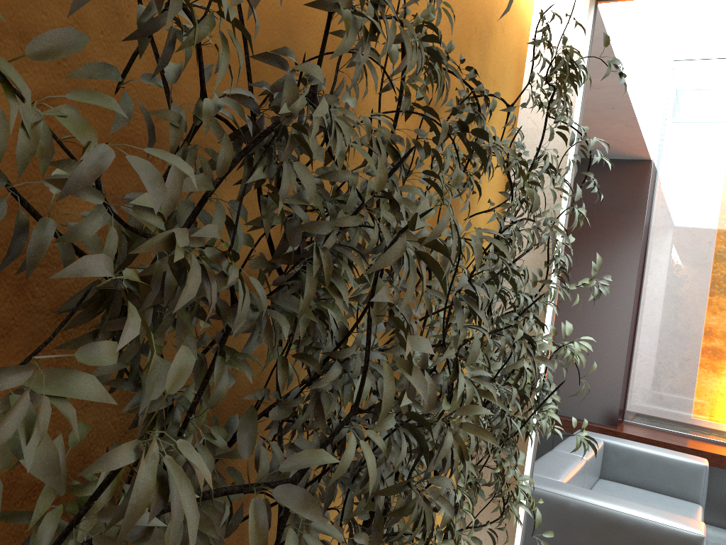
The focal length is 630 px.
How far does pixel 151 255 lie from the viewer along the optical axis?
3.73 ft

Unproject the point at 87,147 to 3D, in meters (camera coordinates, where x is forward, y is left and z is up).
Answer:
(0.68, 0.30, 0.14)

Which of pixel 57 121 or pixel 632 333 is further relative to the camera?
pixel 632 333

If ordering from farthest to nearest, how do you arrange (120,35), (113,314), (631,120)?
(631,120) → (120,35) → (113,314)

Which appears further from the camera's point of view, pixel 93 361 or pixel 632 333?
pixel 632 333

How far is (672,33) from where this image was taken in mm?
5169

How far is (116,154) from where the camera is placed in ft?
3.44

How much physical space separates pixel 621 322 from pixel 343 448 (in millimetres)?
4893

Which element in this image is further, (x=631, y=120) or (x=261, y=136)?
(x=631, y=120)

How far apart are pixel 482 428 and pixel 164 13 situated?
804mm

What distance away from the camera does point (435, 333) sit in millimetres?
2000

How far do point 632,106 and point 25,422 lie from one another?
14.7 feet

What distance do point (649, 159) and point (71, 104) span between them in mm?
5539

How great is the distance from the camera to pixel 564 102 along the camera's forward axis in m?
2.13

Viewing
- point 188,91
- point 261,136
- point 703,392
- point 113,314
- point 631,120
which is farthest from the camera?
point 703,392

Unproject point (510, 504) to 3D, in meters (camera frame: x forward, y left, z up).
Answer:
(2.26, -0.53, -0.83)

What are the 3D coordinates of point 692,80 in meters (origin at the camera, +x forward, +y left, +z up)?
(5.91, -3.10, 1.80)

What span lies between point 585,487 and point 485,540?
154cm

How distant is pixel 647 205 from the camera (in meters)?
5.64

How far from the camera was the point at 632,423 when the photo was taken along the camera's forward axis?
5.91 meters

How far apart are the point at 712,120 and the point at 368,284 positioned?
18.4 ft

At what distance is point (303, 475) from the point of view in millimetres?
847

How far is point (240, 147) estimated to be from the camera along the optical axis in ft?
3.32
